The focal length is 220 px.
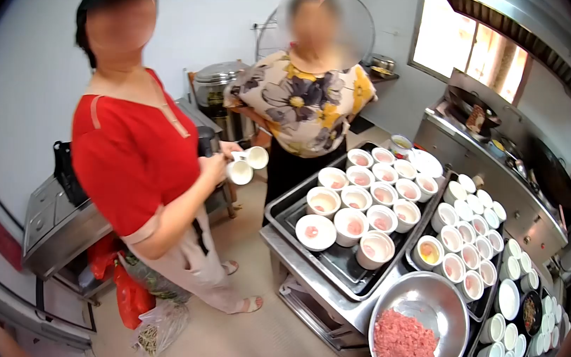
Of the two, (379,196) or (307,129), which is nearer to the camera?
(379,196)

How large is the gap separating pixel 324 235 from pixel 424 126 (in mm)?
1398

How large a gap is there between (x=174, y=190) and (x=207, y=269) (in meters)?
0.350

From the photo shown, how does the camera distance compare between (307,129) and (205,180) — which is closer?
(205,180)

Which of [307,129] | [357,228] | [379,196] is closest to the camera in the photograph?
[357,228]

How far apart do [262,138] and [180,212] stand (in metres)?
1.237

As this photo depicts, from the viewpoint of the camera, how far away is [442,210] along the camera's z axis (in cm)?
59.4

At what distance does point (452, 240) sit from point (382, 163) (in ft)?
1.254

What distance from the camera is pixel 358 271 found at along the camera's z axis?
54.5 centimetres

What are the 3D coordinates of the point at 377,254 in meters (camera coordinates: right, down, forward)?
(0.238, 0.195, 0.501)

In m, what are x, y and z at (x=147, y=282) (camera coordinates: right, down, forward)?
(-0.778, 0.568, 0.929)

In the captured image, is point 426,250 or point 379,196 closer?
point 426,250

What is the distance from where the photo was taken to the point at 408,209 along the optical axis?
61.8 cm

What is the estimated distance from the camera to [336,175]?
28.24 inches

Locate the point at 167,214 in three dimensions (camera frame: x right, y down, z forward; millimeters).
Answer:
(-235, 69, 381)

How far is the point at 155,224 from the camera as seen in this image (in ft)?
1.132

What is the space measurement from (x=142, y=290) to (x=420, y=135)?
2.216m

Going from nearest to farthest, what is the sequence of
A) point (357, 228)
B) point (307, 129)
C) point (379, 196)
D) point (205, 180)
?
point (205, 180), point (357, 228), point (379, 196), point (307, 129)

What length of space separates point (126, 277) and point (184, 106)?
1.195 metres

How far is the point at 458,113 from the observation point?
1.298m

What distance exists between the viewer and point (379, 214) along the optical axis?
620mm

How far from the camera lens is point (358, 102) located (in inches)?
32.05

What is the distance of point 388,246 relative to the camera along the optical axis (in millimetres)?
513
